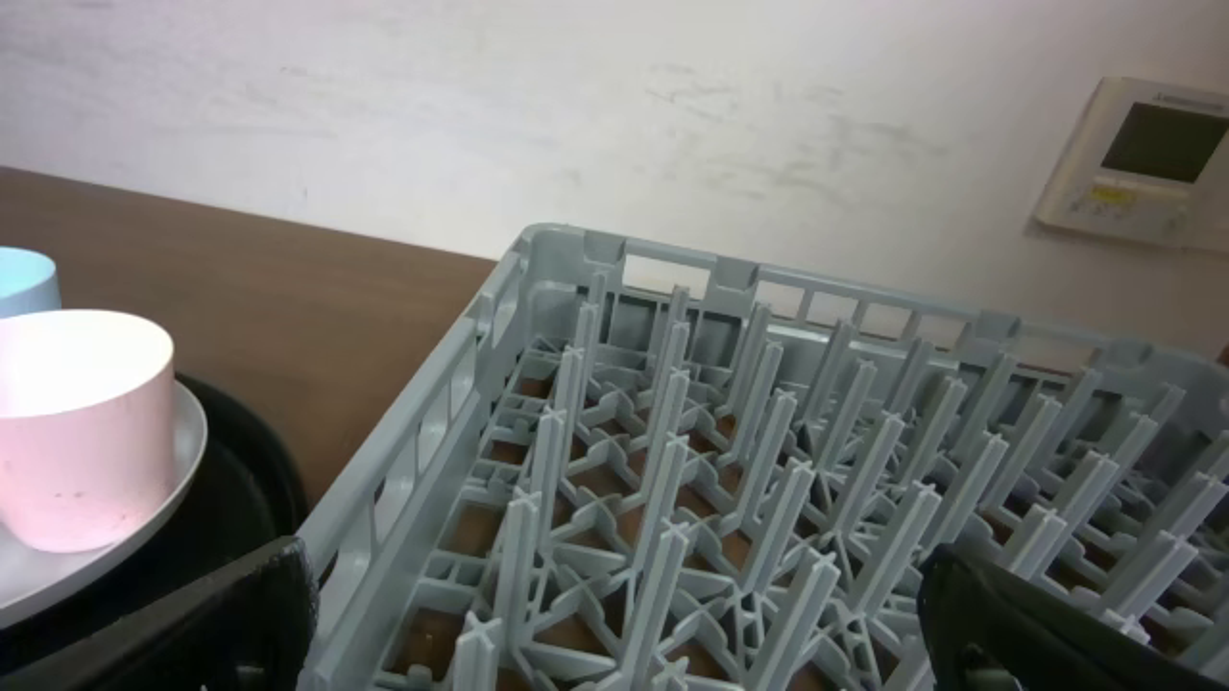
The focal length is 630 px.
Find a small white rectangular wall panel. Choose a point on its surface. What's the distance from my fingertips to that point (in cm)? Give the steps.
Where the fingertips would meet: at (607, 572), depth ≈ 9.5 cm
Small white rectangular wall panel: at (1147, 154), depth ≈ 51.5 cm
Ahead = object depth - fingertip depth = 51.5 - 9.5 = 42.0 cm
Right of the fingertips ≈ 45.0 cm
Down from the fingertips ≈ -19.3 cm
Distance = √(ahead² + right² + down²) = √(42.0² + 45.0² + (-19.3)²) = 64.5 cm
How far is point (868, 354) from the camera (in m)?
0.45
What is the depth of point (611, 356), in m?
0.47
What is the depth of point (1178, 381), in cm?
43.3
